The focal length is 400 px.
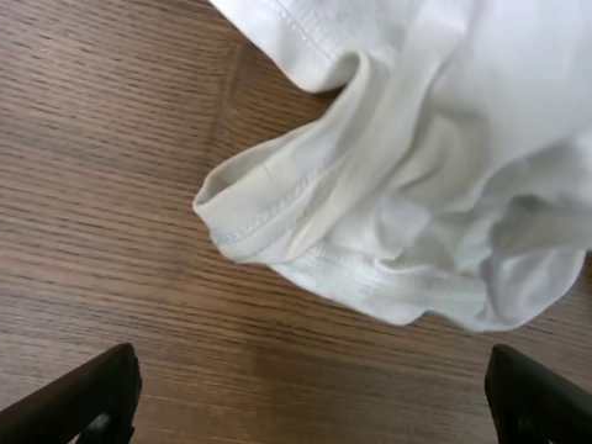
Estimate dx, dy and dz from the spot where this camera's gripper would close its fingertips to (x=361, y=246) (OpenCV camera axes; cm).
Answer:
(2.0, -2.5, 4.7)

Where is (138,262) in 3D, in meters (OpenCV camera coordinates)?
(-0.056, 0.014, 0.145)

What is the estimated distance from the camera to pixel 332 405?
16.6 centimetres

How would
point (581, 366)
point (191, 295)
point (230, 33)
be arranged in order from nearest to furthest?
point (230, 33) < point (191, 295) < point (581, 366)

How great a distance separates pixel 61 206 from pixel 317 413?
4.96 inches

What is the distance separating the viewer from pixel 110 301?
0.15 metres

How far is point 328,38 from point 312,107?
2.2cm

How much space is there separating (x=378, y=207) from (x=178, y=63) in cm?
8.1

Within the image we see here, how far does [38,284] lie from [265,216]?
84 millimetres

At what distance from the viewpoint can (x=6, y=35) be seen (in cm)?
12.5

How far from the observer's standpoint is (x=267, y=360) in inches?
6.24

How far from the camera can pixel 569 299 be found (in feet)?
0.53

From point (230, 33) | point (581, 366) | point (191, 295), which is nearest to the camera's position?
point (230, 33)

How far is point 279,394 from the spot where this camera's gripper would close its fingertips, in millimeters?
77

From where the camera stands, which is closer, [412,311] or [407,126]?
[407,126]

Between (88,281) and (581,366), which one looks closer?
(88,281)

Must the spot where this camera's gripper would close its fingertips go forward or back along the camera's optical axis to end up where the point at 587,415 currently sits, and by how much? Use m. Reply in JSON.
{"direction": "back", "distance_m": 0.035}

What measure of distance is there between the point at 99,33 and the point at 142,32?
13mm

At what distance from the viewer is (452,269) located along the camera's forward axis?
0.15 metres

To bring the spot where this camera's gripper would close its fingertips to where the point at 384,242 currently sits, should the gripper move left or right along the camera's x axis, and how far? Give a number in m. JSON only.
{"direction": "right", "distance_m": 0.027}

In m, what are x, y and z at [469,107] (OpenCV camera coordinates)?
(0.058, -0.038, 0.131)

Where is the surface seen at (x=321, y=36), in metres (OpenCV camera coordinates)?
(0.008, -0.060, 0.128)

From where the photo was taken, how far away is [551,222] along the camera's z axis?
0.14 metres

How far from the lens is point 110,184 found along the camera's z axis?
13.8cm

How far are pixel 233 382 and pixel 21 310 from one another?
8.1cm

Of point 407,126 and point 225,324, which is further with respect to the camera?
point 225,324

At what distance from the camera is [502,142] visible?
13.3 centimetres
